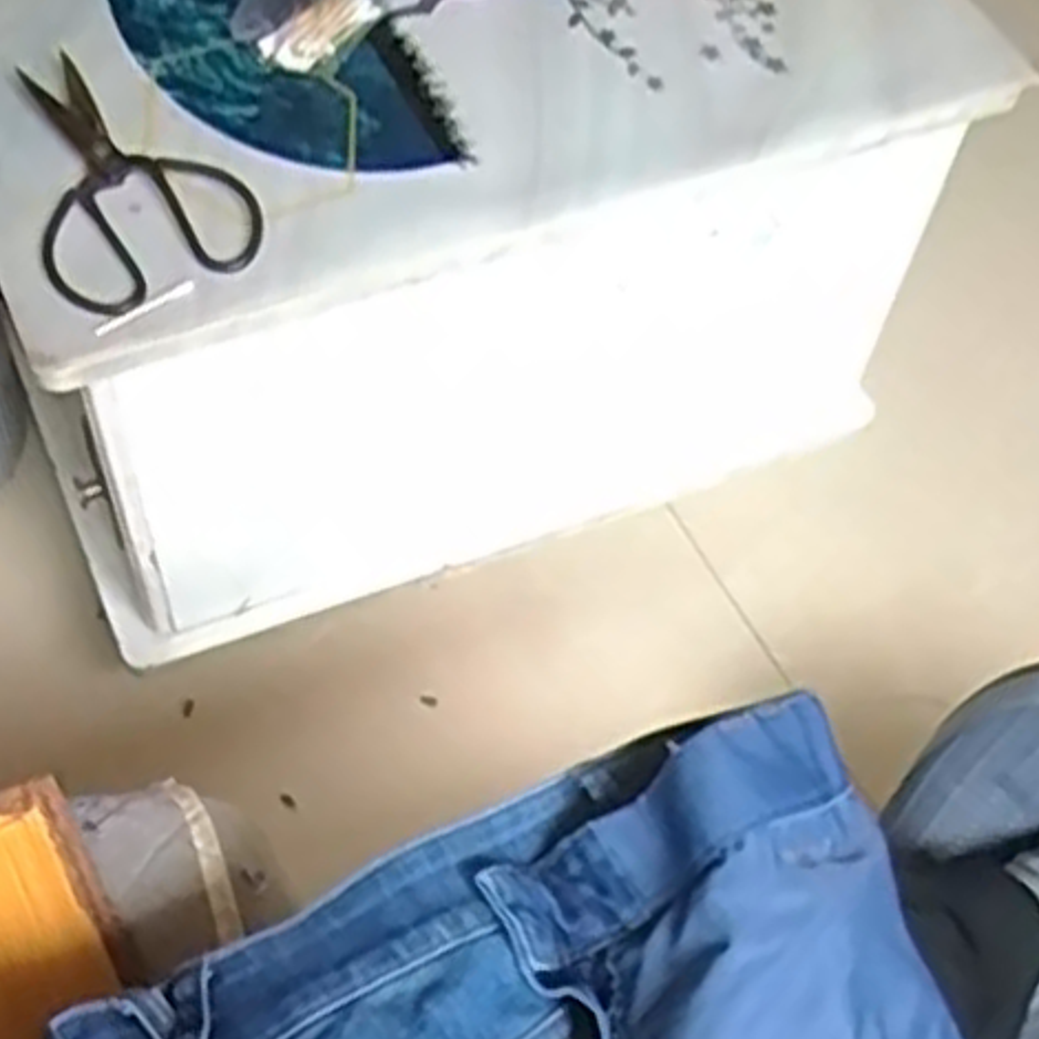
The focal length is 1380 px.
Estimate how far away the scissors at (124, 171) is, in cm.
75.1
